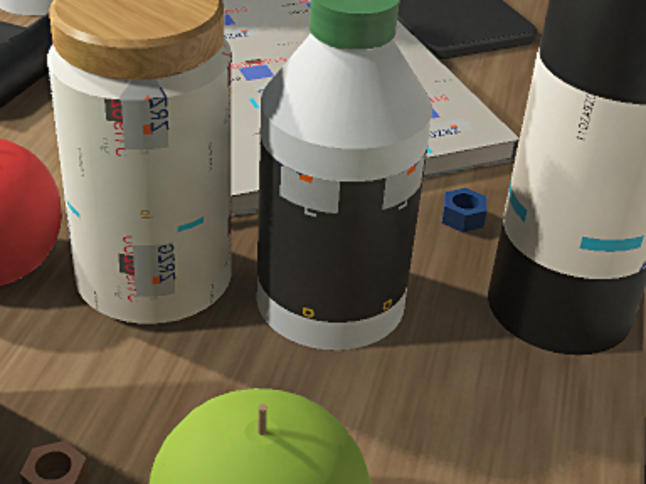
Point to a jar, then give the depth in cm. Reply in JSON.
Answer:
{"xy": [145, 142], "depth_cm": 34.6}

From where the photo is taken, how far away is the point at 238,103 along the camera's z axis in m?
0.523

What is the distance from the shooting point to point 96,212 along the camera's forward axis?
1.210 feet

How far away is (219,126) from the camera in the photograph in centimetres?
36.4

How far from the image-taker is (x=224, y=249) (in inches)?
15.87

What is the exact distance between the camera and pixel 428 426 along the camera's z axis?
374 mm

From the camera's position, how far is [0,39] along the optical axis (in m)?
0.546

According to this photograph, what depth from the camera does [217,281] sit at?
407 millimetres
